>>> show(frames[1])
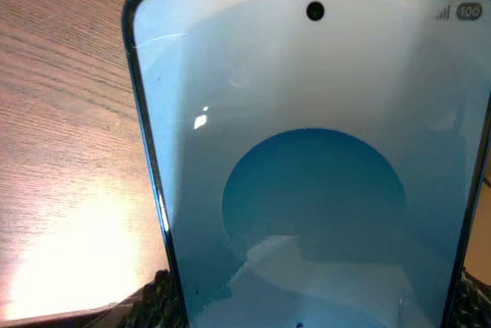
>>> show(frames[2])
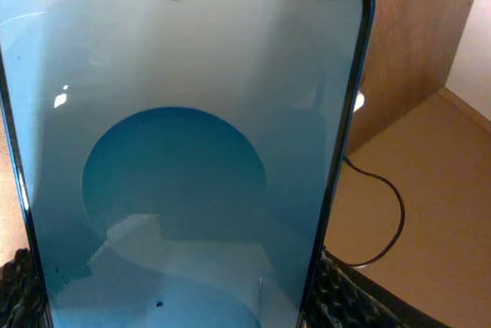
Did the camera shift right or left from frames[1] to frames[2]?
right
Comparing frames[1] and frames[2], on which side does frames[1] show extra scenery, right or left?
left
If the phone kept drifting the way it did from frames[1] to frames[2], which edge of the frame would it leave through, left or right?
left
